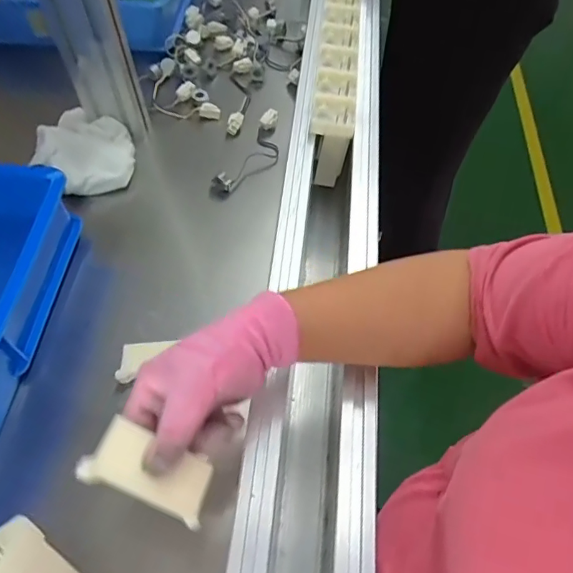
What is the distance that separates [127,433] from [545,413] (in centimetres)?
23.5

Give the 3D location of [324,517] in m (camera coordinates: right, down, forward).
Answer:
(0.036, 0.219, 0.466)

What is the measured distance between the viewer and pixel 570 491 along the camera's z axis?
20.7 centimetres

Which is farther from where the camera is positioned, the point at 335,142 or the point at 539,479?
the point at 335,142

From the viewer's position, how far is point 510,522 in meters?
0.223

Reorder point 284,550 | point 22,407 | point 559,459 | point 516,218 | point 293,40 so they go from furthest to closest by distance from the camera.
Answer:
point 516,218, point 293,40, point 22,407, point 284,550, point 559,459

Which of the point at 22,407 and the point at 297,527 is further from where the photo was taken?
the point at 22,407

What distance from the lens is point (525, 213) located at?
1695 millimetres

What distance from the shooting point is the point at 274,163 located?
73.8 centimetres

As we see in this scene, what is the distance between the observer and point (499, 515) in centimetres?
23.1

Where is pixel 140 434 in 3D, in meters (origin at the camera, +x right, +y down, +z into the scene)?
(-0.091, 0.093, 0.308)

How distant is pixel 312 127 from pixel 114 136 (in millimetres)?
335

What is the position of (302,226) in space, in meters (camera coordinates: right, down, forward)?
(0.016, -0.061, 0.504)

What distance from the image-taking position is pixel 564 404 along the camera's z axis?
0.234 meters

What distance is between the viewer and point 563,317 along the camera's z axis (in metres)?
0.271

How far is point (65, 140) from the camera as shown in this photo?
0.727 meters

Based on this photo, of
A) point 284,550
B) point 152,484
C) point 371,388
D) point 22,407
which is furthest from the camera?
point 22,407

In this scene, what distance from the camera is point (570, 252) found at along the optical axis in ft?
0.920

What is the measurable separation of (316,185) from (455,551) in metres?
0.487

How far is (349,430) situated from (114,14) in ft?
1.918

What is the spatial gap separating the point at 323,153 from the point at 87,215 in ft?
1.113

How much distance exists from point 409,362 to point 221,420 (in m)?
0.154

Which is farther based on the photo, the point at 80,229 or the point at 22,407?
the point at 80,229
